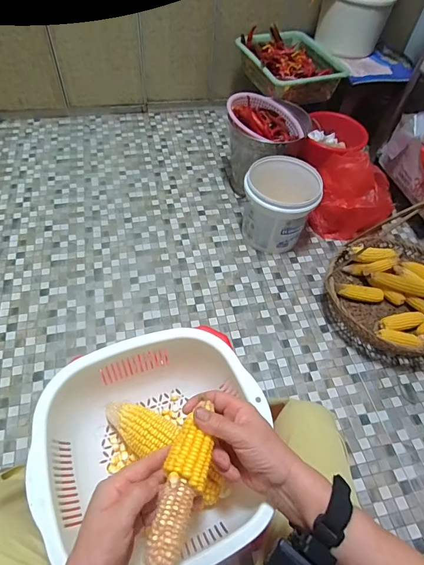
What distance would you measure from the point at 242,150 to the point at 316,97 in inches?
15.93

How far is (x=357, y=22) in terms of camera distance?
139.8 centimetres

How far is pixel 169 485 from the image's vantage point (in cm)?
35.2

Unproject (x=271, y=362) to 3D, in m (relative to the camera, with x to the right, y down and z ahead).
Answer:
(0.184, 0.247, 1.113)

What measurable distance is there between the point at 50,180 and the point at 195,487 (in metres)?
1.410

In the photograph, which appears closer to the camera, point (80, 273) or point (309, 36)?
point (80, 273)

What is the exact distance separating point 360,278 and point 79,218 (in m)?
1.053

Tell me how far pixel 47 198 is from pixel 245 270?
81.8 centimetres

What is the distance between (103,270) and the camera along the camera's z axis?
125.4cm

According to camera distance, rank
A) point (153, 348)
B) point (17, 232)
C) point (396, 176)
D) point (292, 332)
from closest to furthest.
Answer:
point (153, 348)
point (292, 332)
point (17, 232)
point (396, 176)

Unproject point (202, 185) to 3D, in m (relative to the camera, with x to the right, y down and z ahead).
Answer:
(-0.041, -0.411, 1.529)

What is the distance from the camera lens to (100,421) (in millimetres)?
510

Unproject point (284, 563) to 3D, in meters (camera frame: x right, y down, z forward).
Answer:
(0.067, 0.260, 0.335)

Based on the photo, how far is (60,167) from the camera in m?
1.508

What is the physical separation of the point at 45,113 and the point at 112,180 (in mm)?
531

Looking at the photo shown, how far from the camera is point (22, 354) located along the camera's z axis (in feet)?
3.478

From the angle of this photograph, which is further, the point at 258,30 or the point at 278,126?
the point at 258,30

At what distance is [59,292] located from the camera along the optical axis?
1.190 metres

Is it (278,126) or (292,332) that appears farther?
(278,126)

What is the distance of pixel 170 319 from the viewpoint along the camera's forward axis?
1.170 meters

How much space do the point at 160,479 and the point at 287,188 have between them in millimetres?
1057

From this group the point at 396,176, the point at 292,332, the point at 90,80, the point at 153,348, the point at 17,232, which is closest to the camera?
the point at 153,348

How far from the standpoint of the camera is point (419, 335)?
114.8 centimetres
